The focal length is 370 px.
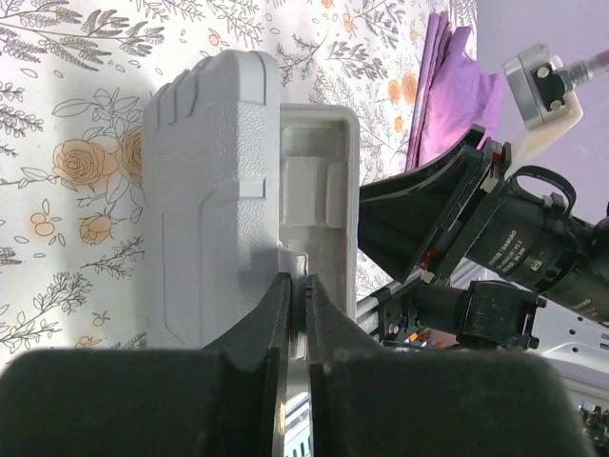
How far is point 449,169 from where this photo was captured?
22.4cm

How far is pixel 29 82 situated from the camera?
0.628 ft

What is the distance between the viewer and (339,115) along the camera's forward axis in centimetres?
16.7

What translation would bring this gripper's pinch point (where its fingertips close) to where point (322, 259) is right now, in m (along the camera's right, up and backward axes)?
(0.011, 0.006, -0.032)

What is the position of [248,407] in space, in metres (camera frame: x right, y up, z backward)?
(-0.008, -0.023, -0.050)

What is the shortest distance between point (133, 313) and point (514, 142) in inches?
10.26

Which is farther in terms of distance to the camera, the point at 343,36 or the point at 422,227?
the point at 343,36

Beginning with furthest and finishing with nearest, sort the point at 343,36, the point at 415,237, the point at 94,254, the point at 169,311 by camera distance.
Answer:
the point at 343,36, the point at 415,237, the point at 94,254, the point at 169,311

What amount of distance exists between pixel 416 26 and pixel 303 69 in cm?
23.5

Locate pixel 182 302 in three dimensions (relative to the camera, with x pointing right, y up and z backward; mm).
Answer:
(-61, -34, -181)

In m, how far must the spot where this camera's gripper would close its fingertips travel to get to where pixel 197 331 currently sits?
0.06

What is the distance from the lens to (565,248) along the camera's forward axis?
0.735 ft

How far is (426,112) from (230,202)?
424mm

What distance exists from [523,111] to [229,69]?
0.16m

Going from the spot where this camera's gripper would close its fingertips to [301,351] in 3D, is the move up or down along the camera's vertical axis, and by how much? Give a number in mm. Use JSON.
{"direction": "down", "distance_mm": 25}

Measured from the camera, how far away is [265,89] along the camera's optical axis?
0.453ft

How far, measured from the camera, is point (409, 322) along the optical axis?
0.51 meters

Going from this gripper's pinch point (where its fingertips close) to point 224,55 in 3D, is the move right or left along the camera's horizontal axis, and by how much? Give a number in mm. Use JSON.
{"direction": "left", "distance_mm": 27}

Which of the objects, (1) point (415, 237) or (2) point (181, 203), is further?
(1) point (415, 237)

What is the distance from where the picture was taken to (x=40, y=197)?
199mm

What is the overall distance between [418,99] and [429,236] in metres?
0.31

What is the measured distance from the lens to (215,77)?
0.14 metres

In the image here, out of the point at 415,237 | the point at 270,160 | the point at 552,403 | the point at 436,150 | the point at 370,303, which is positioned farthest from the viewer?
the point at 436,150

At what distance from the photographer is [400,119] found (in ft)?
1.52

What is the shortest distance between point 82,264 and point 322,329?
18.8 centimetres

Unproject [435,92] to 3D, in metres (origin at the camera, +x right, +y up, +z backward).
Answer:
(0.172, 0.188, -0.491)

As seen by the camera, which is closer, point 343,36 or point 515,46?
point 343,36
